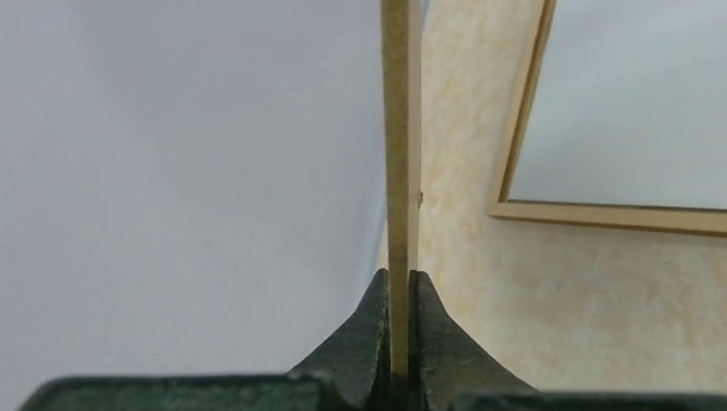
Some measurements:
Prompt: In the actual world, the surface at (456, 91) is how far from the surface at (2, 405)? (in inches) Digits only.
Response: 25.1

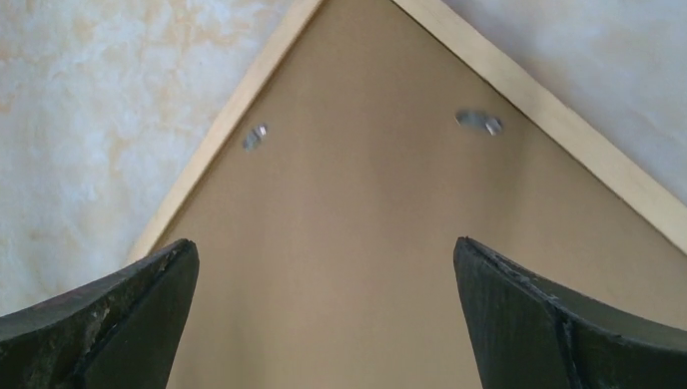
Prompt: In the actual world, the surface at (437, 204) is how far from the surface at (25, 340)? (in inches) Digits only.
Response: 8.4

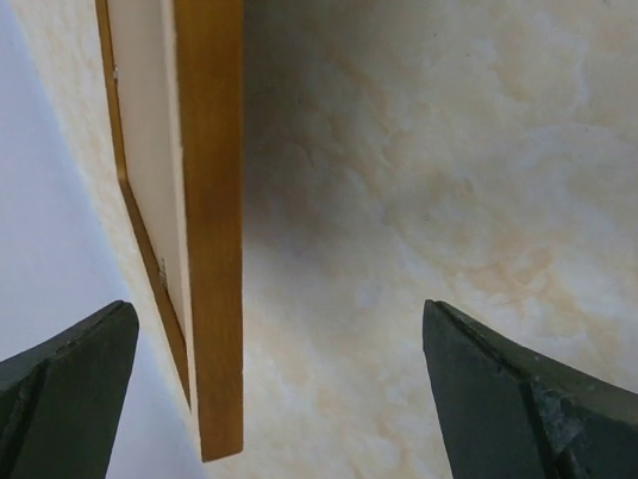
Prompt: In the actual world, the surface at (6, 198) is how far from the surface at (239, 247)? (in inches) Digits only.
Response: 20.9

